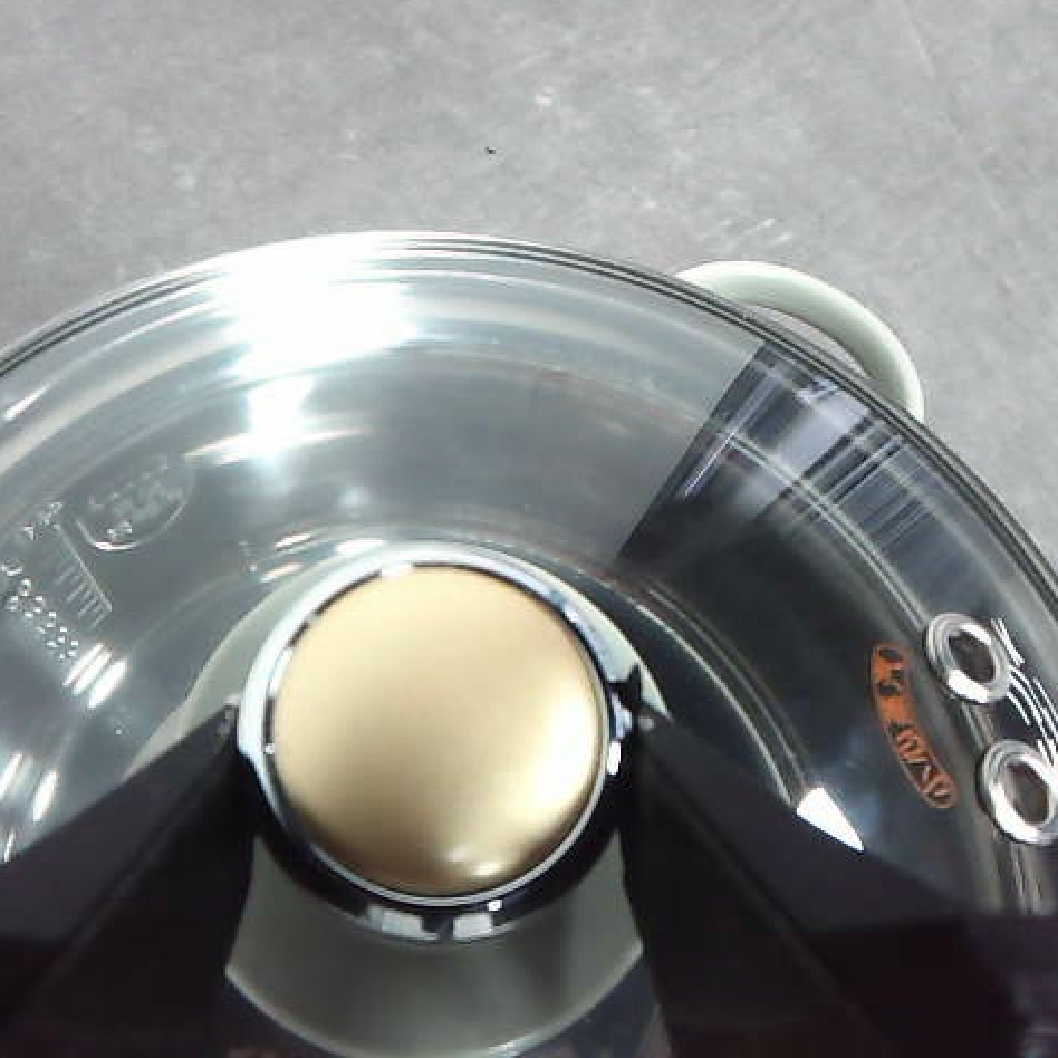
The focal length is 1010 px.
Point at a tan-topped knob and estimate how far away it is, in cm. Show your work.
Position in the image: (440, 710)
Edges: (282, 672), (595, 790)
Size in pixels = √((595 − 282)² + (790 − 672)²) = 335 px
Real size ≈ 3.6 cm
Depth = focal length × real size ÷ size in pixels = 1010 × 3.6 ÷ 335 = 10.9 cm
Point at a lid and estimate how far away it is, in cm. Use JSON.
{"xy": [18, 606], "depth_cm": 20.3}
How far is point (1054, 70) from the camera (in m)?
0.462
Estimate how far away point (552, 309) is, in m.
0.219
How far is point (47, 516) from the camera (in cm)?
20.5
